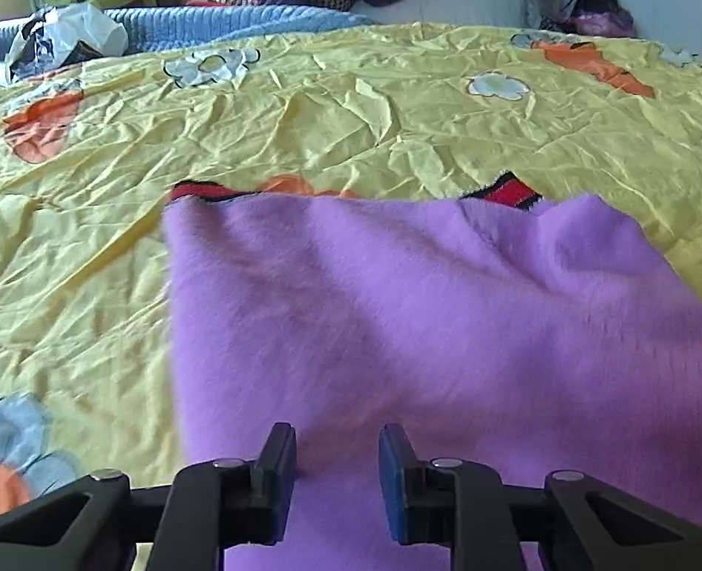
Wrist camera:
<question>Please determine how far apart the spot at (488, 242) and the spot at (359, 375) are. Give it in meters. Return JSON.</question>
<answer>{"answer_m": 0.107}</answer>
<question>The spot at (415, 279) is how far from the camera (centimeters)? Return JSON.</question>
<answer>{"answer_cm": 24.4}</answer>
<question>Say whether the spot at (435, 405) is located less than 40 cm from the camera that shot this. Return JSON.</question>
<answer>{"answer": true}</answer>
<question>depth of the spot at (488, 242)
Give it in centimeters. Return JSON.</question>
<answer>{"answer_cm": 27.1}</answer>
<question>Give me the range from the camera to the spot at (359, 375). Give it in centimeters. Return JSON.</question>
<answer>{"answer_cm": 20.6}</answer>
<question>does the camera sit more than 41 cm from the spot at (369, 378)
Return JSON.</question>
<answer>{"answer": false}</answer>
